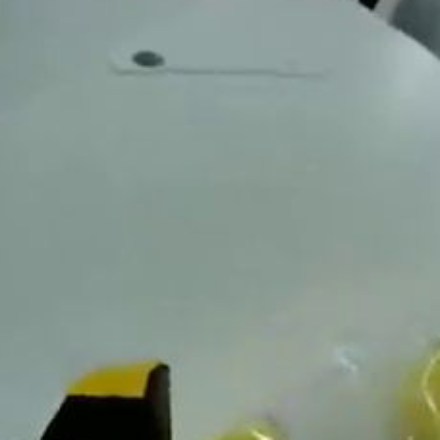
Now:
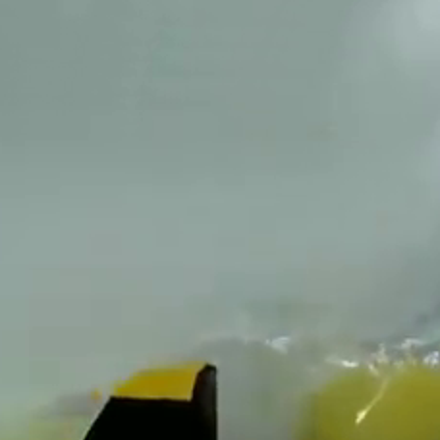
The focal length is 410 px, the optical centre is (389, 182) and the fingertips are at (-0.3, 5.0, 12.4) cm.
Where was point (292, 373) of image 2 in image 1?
[365, 379]
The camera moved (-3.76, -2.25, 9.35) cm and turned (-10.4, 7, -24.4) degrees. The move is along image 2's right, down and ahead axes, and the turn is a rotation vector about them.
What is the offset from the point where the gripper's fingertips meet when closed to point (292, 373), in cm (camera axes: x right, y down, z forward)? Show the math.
Match in image 1: (365, 379)
Lens distortion: significant, but it mostly cancels in the depth
Corrected for the turn = (365, 379) rotated by (10.4, -7, 24.4) degrees = (257, 263)
Shift in y = 263 - 373 = -110 px
Pixels from centre = 263 - 182 = 81 px
Depth = (focal length * move down - pixels from centre * move ahead) / shift = (410 * (-2.25) - 81 * 9.35) / (-110) = (-922.5 - 757.35) / (-110) = -1679.85 / (-110) = 15.3 cm
Right of the camera ~ -4.0 cm
Down from the camera ~ 7.9 cm
From the fingertips = (right, down, depth) - fingertips = (-4.0, 7.9, 15.3) - (-0.3, 5.0, 12.4) = (-3.7, 2.9, 2.9) cm
Would the fingertips close on that exact spot? no
